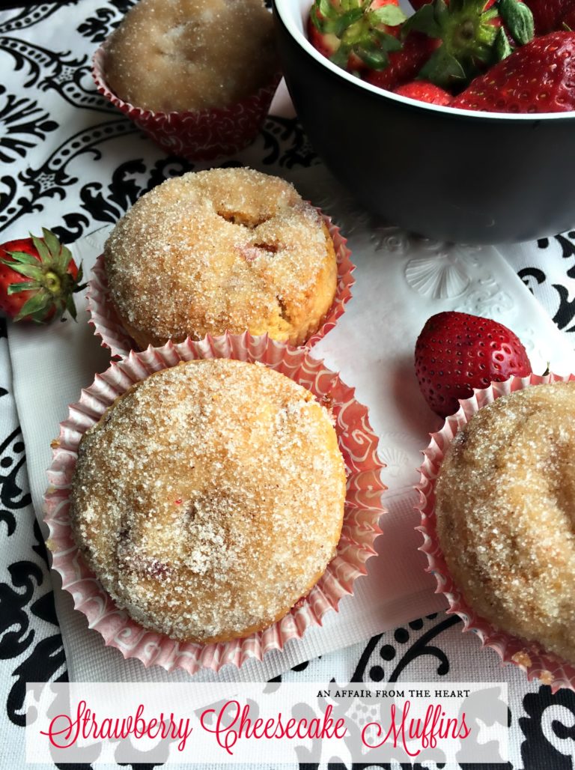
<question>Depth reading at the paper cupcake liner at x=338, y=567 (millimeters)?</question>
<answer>Approximately 207 millimetres</answer>
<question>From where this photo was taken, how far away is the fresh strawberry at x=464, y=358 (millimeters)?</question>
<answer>Approximately 219 millimetres</answer>
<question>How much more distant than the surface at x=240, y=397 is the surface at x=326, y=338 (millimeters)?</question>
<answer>Approximately 40 millimetres</answer>
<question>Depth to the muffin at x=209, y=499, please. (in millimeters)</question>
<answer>Approximately 195 millimetres</answer>
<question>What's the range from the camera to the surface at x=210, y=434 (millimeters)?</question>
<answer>Approximately 198 millimetres</answer>
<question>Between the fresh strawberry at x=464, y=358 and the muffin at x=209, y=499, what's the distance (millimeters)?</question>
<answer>Approximately 68 millimetres</answer>
